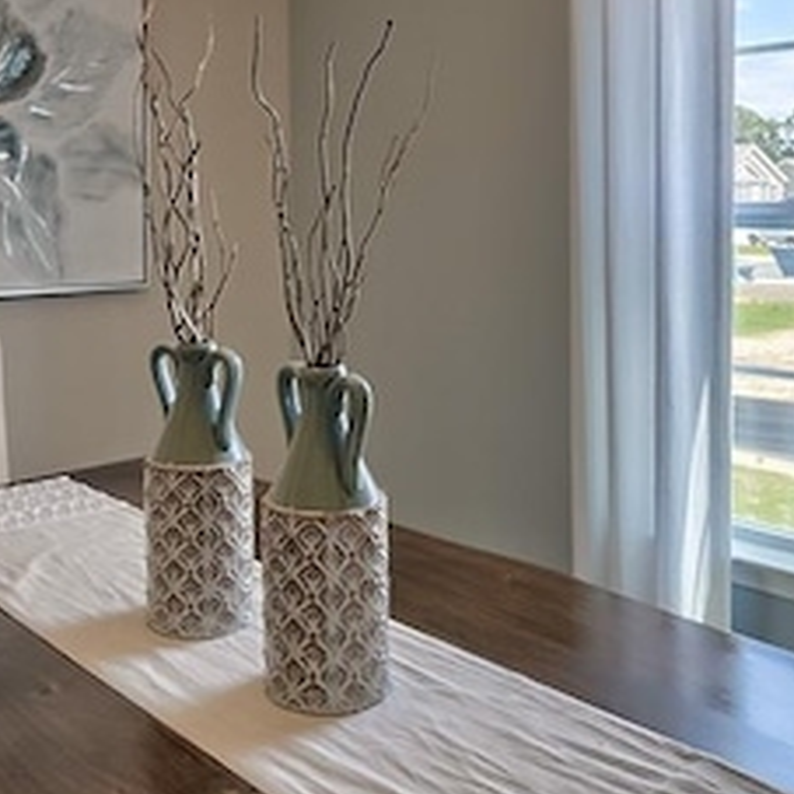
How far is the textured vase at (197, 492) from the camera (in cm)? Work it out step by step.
Edge pixels: (200, 342), (197, 641)
True span ≈ 37.4 cm
Span in pixels = √((200 − 197)² + (641 − 342)²) = 299 px
Focal length ≈ 1070 px
Depth = focal length × true span ÷ span in pixels = 1070 × 37.4 ÷ 299 = 133.8 cm
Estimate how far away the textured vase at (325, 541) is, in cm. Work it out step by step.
Edge pixels: (318, 363), (330, 718)
True span ≈ 37.6 cm
Span in pixels = √((330 − 318)² + (718 − 363)²) = 355 px
Depth = focal length × true span ÷ span in pixels = 1070 × 37.6 ÷ 355 = 113.3 cm
